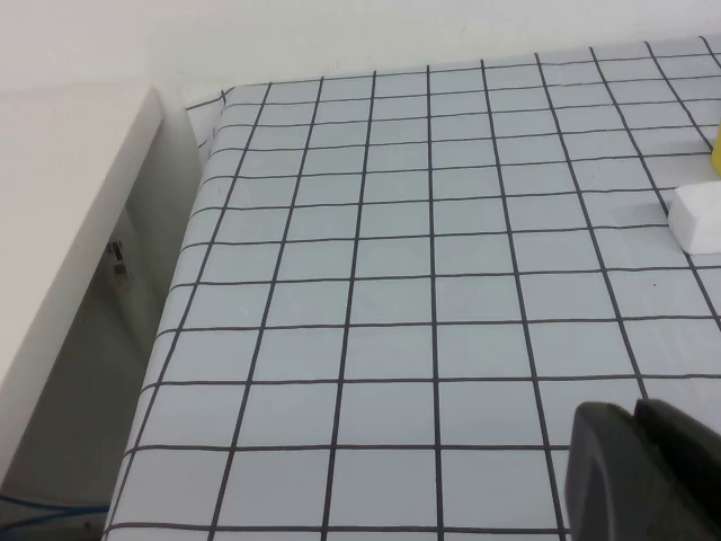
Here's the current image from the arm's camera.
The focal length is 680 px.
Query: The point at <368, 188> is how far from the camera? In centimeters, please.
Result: 44.0 centimeters
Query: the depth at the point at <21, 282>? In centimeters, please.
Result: 39.3 centimeters
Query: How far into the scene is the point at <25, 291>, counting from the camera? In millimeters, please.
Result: 387 millimeters
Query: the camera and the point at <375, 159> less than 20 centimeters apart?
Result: no
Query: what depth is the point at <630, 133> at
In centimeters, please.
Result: 46.3 centimeters
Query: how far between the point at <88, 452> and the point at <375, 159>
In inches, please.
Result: 14.0 inches
